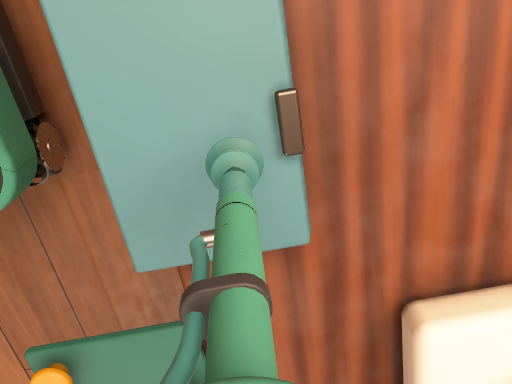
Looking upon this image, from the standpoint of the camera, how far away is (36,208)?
110.7cm

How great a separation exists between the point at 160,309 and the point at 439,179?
3.642ft

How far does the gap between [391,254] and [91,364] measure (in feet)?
0.969

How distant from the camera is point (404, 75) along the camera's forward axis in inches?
11.72

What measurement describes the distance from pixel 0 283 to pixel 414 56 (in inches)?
51.50

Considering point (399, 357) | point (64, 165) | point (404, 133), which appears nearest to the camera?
point (404, 133)

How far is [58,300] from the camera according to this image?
4.064 ft

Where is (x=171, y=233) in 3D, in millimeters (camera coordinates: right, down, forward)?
(-62, 30, 296)

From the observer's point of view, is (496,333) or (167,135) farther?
(496,333)

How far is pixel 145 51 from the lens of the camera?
243 millimetres

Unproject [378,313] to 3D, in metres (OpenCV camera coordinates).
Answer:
(0.118, 0.117, 0.392)

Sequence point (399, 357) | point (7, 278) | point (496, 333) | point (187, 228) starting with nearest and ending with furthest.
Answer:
point (187, 228)
point (496, 333)
point (399, 357)
point (7, 278)

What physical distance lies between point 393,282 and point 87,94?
0.985ft

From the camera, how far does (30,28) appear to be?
3.018ft

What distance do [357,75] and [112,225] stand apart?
3.240 feet

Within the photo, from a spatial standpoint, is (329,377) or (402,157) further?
(329,377)

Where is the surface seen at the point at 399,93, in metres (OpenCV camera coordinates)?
(0.107, -0.073, 0.303)

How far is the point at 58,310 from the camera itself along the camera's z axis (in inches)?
49.39

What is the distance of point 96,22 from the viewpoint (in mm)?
235

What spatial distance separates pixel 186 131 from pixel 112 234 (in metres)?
0.973

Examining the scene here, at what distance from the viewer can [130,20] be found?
236mm

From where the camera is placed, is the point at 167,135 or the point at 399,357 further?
the point at 399,357

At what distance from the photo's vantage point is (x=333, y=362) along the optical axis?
416 mm
